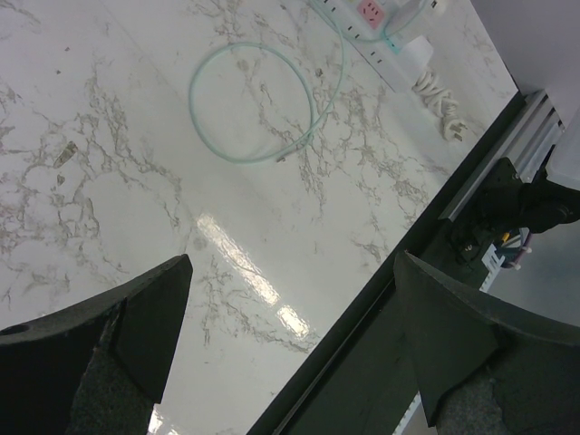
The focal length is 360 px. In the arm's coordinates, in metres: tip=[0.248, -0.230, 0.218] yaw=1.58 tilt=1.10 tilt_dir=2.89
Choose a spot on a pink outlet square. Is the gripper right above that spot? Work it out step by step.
Pink outlet square: at (375, 18)
Spot straight below the gripper: (197, 270)
Error right in the picture ≈ 0.198 m
Error up in the picture ≈ 0.308 m
Picture right, in the arm's axes = (cos(yaw), sin(yaw)) = (cos(1.58), sin(1.58)) = (-0.009, 1.000)
Picture up, in the arm's axes = (-sin(yaw), cos(yaw)) = (-1.000, -0.009)
Move = error right × picture right + error up × picture up = 0.198 × (-0.009, 1.000) + 0.308 × (-1.000, -0.009) = (-0.310, 0.195) m
Goal = tip + move = (0.248, -0.230) + (-0.310, 0.195) = (-0.062, -0.035) m
Distance to move = √((-0.310)² + 0.195²) = 0.366 m
Lined up (within 0.02 m)? 0.366 ≥ 0.02, so no
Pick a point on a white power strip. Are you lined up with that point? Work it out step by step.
White power strip: at (401, 68)
Spot straight below the gripper: (197, 270)
Error right in the picture ≈ 0.260 m
Error up in the picture ≈ 0.272 m
Picture right, in the arm's axes = (cos(yaw), sin(yaw)) = (cos(1.58), sin(1.58)) = (-0.009, 1.000)
Picture up, in the arm's axes = (-sin(yaw), cos(yaw)) = (-1.000, -0.009)
Move = error right × picture right + error up × picture up = 0.260 × (-0.009, 1.000) + 0.272 × (-1.000, -0.009) = (-0.274, 0.258) m
Goal = tip + move = (0.248, -0.230) + (-0.274, 0.258) = (-0.026, 0.028) m
Distance to move = √((-0.274)² + 0.258²) = 0.376 m
Lined up (within 0.02 m)? 0.376 ≥ 0.02, so no
